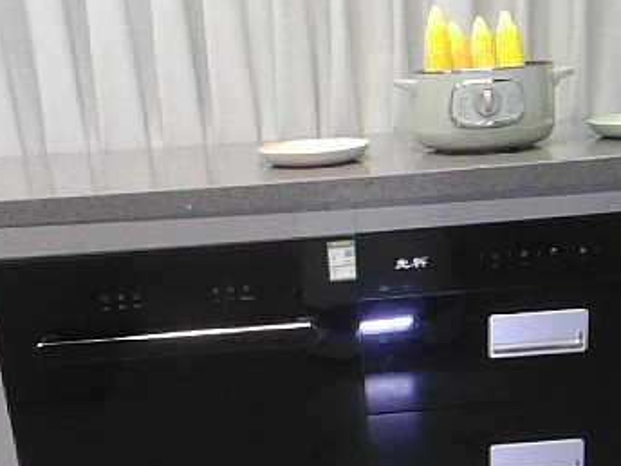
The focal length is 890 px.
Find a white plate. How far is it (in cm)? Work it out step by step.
Pixel: (311, 149)
Edges: (259, 152), (365, 152)
Apparent size = 365 - 259 = 106 px
True size: about 17.8 cm
Depth = focal length * true size / apparent size = 890 * 17.8 / 106 = 149.5 cm
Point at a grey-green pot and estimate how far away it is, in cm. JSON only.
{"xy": [486, 114], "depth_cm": 143.9}
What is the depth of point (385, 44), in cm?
189.4
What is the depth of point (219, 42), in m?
1.874
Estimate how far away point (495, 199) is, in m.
1.412
